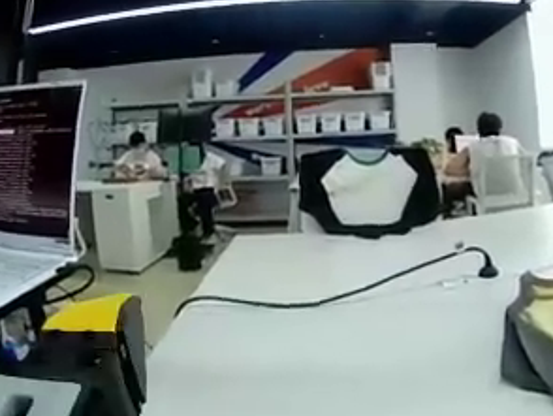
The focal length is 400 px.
Point column 525, row 51 and point column 200, row 119: distance? Give it in m.
About 3.85 m.
Of the two, point column 431, row 117 and point column 200, row 119, which is closest to the camera?
Point column 200, row 119, I think.
Distance of point column 431, row 117 relative to point column 433, row 153? Give it in m.
Approximately 2.22 m.
Point column 296, row 74 and point column 102, row 215: distance? Give it in m.
About 3.39 m apart.
nearer the camera? point column 433, row 153 or point column 296, row 74
Point column 433, row 153, it seems.
Range to point column 236, row 221? Give it in m.
Close to 5.38 m.
depth of point column 102, row 215
Give it in m.
About 3.36 m from the camera.
Please tell me the depth of point column 525, row 51 as seen from the camera. Give it in m.
About 3.74 m from the camera.
